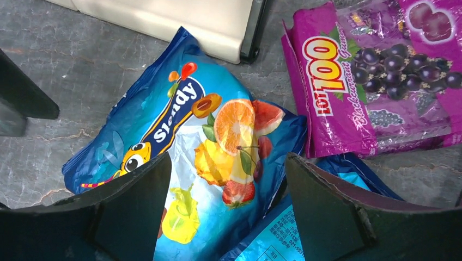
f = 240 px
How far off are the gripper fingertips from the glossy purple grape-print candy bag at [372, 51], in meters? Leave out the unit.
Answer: 0.155
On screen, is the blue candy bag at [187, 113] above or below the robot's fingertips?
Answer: above
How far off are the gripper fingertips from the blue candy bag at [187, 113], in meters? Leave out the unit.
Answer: 0.073
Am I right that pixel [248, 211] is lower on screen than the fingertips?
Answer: yes
